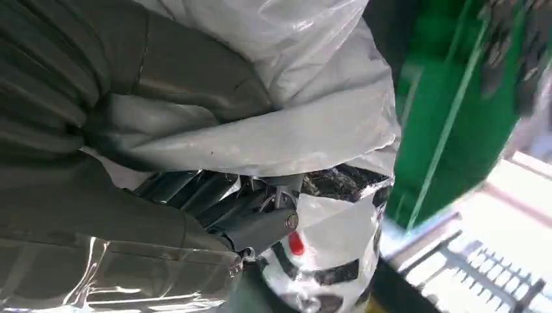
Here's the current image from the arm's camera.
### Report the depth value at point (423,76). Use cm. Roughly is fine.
Around 38cm.

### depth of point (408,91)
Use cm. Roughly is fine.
About 40cm from the camera.

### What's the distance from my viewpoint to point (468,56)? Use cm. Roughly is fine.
It's roughly 32cm from the lens.

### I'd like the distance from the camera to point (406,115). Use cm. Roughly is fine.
Somewhere near 42cm.

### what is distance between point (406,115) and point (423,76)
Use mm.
Roughly 65mm in a straight line.

